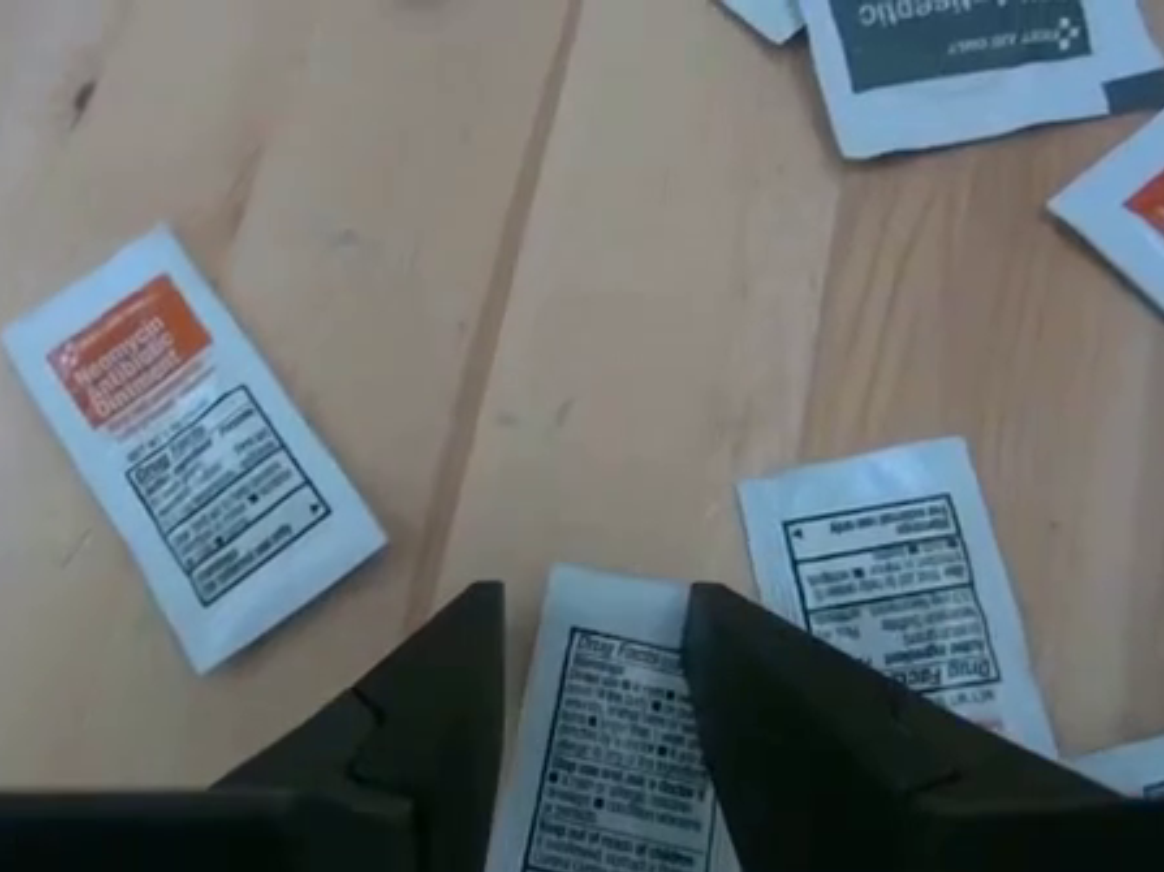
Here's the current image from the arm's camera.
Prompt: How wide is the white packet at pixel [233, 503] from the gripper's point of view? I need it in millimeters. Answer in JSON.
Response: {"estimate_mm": 30}

